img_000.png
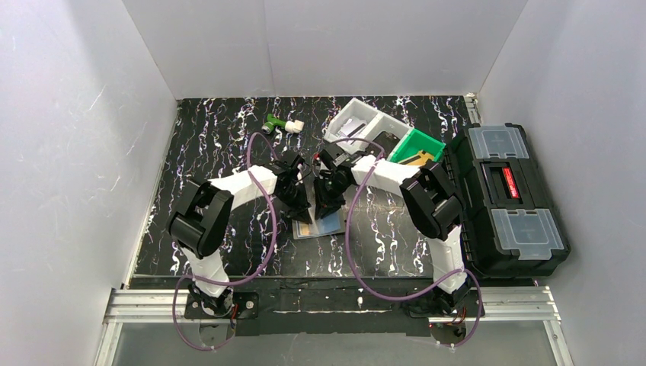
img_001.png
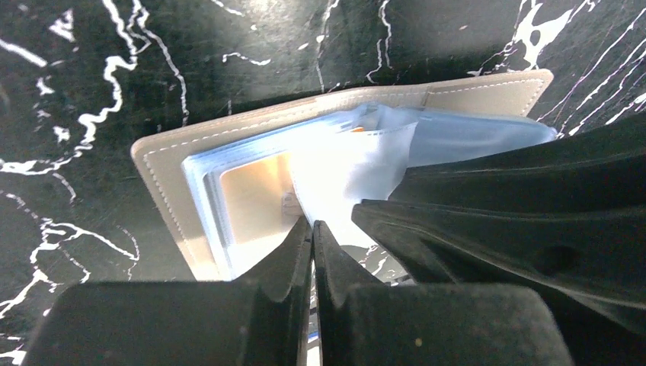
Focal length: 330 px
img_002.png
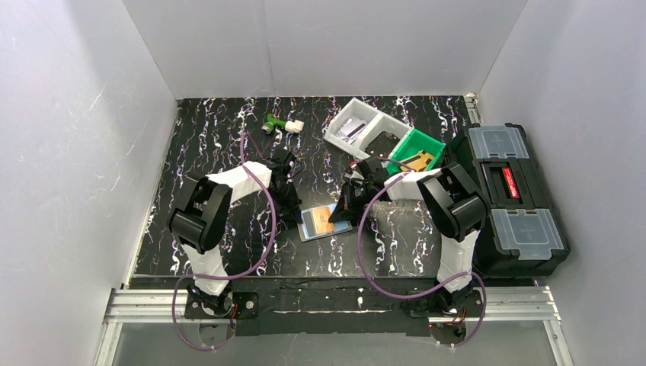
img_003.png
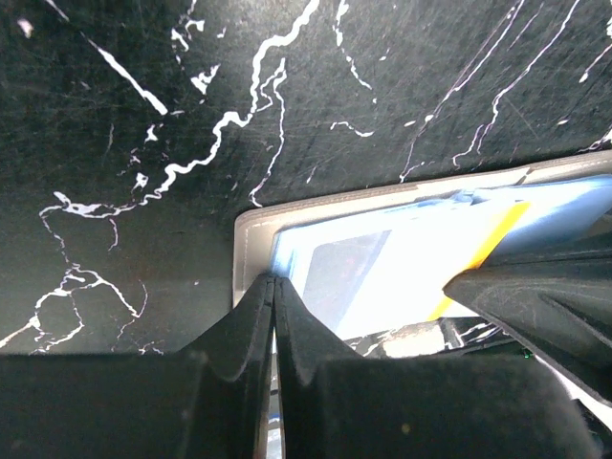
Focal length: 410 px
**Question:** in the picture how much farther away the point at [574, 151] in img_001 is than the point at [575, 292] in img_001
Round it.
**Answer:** around 1 inch

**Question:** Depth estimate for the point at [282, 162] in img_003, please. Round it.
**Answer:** around 4 inches

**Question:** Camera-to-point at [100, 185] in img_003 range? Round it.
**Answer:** around 4 inches

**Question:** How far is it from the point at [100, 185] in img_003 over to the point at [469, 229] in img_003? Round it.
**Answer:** around 5 inches

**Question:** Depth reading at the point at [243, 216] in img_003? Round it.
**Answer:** around 5 inches

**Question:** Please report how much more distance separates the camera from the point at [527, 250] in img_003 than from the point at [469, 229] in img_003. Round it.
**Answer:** around 1 inch

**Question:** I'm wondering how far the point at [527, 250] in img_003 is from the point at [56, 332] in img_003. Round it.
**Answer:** around 7 inches

